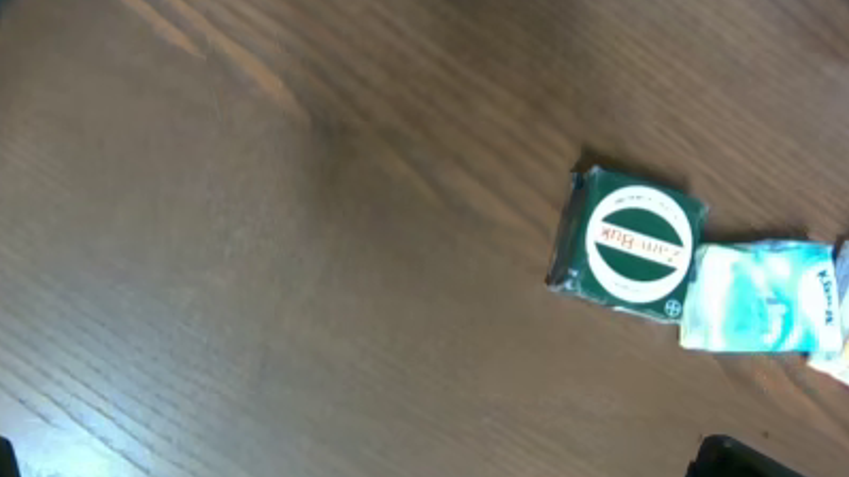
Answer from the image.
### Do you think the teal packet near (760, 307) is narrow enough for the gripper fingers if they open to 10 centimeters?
Yes

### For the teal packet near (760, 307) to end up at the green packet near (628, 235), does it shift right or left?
Left

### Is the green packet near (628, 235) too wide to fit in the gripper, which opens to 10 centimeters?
No

